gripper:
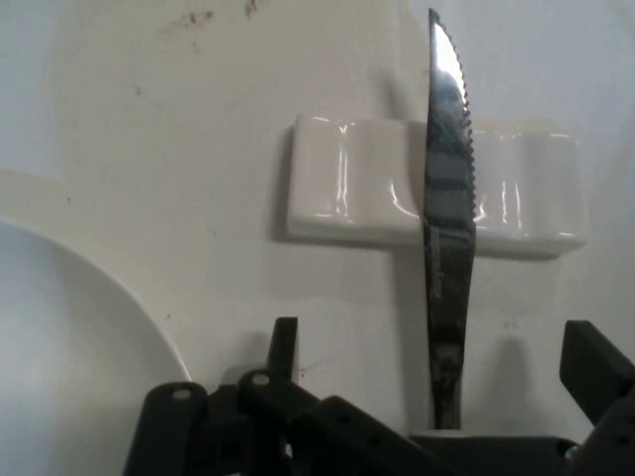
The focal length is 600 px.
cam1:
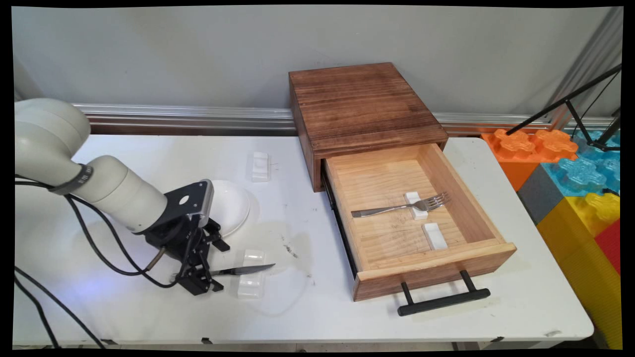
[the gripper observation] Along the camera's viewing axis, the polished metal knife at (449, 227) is 19.6 cm out.
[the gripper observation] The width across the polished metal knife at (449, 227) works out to 1.6 cm.
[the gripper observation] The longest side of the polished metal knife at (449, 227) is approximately 13.7 cm.
